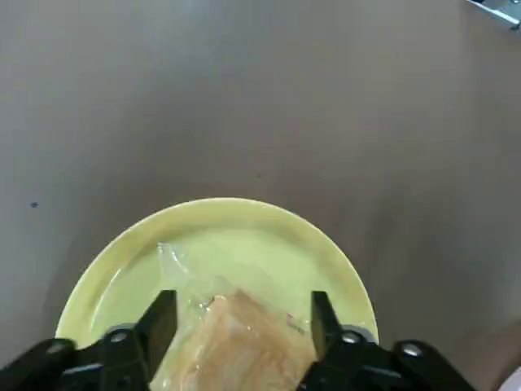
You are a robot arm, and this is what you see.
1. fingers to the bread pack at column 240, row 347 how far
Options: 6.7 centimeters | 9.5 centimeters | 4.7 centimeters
4.7 centimeters
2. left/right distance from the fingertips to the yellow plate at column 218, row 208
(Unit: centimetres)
1.9 centimeters left
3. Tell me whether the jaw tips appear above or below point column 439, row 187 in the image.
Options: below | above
below
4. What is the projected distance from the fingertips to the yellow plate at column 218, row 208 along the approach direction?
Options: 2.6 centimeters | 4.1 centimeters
4.1 centimeters
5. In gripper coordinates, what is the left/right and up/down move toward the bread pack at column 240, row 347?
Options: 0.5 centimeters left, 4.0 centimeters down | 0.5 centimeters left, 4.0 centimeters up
0.5 centimeters left, 4.0 centimeters down
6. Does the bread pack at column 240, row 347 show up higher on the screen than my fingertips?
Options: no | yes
no
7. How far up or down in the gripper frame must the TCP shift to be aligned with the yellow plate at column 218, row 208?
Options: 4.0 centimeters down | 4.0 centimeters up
4.0 centimeters up
